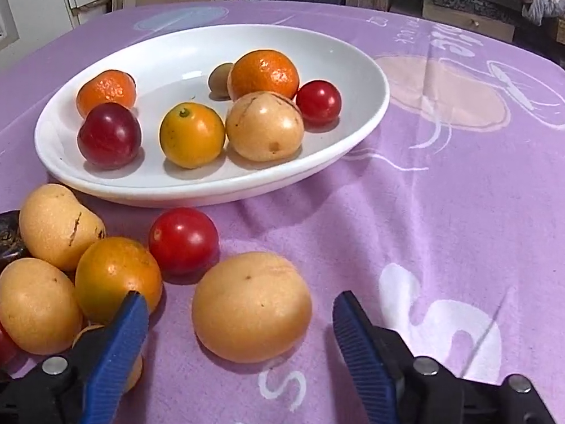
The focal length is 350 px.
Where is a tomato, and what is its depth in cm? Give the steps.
Pixel: (183, 242)
Edges: (149, 243), (218, 239)
Span in the image = sqrt((218 - 149)^2 + (243 - 239)^2) = 69 px
True span ≈ 3.1 cm
Depth = focal length * true span / span in the image = 350 * 3.1 / 69 = 15.7 cm
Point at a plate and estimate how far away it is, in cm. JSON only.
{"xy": [170, 66], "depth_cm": 31.4}
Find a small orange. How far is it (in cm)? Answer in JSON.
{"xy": [258, 69], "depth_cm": 20.7}
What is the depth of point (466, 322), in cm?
12.9
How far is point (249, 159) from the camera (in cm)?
20.3
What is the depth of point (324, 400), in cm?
11.6
